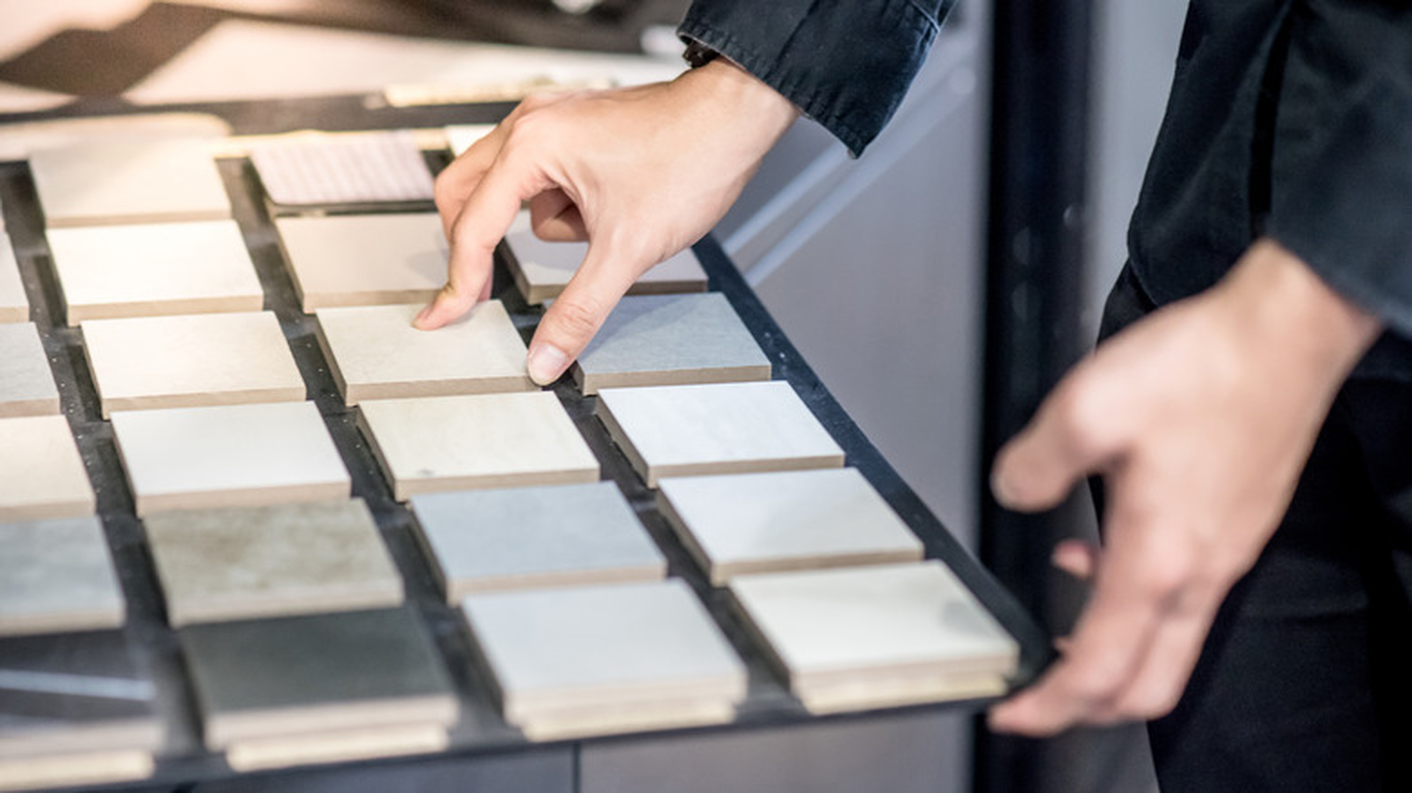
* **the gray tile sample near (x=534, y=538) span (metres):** 0.09
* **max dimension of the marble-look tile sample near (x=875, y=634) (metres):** 0.10
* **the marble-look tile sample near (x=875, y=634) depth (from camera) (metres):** 0.92
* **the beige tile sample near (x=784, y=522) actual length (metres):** 0.10
